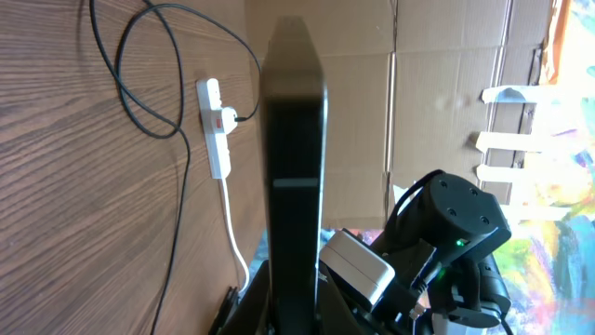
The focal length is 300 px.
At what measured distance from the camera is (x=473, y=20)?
846mm

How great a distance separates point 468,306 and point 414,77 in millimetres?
785

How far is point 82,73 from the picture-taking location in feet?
1.040

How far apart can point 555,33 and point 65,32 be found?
3.649ft

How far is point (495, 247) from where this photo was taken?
240 mm

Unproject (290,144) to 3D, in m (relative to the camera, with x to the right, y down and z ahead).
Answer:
(-0.001, -0.004, 0.051)

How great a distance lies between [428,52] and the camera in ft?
2.910

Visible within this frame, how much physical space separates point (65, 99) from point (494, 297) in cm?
44.9

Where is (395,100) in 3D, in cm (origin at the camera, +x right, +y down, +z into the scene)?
(30.3, -21.2, 94.3)

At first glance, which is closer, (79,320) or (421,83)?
(79,320)

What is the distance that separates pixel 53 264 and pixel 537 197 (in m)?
1.257

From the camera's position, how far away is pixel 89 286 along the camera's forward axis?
1.053 feet

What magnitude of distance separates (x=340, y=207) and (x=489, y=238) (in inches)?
34.03

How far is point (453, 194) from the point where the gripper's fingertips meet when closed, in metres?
0.183

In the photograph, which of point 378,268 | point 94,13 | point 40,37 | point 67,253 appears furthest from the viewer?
point 94,13

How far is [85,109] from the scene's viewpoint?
32.0cm

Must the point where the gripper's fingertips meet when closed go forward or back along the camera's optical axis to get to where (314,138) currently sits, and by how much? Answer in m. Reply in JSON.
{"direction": "back", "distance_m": 0.045}

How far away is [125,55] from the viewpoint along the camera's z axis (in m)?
0.382

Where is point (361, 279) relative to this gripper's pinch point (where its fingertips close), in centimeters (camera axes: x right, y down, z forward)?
(3.7, 3.0, 7.7)

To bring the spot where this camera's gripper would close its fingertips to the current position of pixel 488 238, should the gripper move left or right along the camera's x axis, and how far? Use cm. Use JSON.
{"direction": "right", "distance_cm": 14.9}

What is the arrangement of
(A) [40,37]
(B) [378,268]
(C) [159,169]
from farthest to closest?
(C) [159,169] → (A) [40,37] → (B) [378,268]

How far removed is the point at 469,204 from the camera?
0.756 ft

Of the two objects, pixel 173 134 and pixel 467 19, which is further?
pixel 467 19

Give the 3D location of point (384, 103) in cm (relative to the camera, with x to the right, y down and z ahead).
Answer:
(27.0, -20.2, 95.0)

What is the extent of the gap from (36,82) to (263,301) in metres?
0.320

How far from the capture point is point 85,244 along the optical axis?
1.039 feet

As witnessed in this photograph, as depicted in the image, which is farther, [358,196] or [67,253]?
[358,196]
